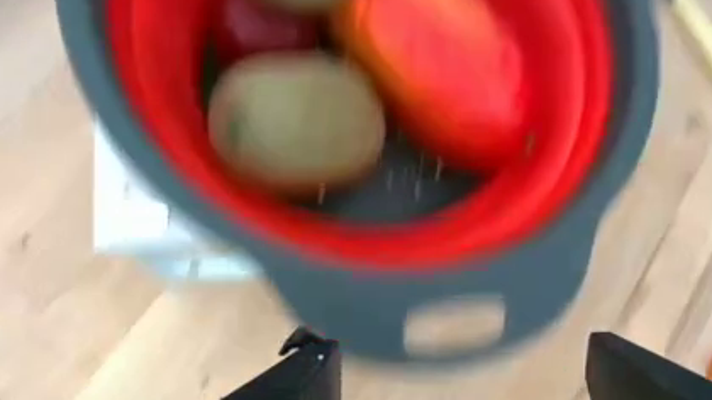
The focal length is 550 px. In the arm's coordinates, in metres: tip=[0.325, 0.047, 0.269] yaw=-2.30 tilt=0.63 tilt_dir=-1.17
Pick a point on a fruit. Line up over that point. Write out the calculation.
Fruit: pixel (295, 116)
Where the gripper would land: (388, 360)
Gap right in the picture ≈ -0.030 m
Gap up in the picture ≈ 0.079 m
Picture right, in the arm's axes = (cos(yaw), sin(yaw)) = (cos(-2.30), sin(-2.30)) = (-0.666, -0.746)
Picture up, in the arm's axes = (-sin(yaw), cos(yaw)) = (0.746, -0.666)
Move = gap right * picture right + gap up * picture up = -0.030 * (-0.666, -0.746) + 0.079 * (0.746, -0.666) = (0.079, -0.030) m
Target = tip + move = (0.325, 0.047) + (0.079, -0.030) = (0.404, 0.017) m
Length of the move = sqrt(0.079^2 + (-0.030)^2) = 0.085 m
Lined up before moving (within 0.02 m)? 0.085 >= 0.02, so no
